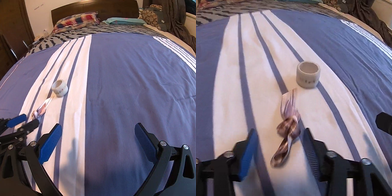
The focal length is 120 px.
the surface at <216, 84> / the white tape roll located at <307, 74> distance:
0.139 m.
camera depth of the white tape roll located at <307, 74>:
0.160 m.
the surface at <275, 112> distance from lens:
0.146 m.
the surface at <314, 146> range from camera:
0.086 m.
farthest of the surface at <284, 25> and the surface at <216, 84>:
The surface at <284, 25>.
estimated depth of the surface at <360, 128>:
0.146 m.
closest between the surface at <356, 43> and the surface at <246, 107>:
The surface at <246, 107>.
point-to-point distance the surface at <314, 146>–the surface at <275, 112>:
0.074 m.
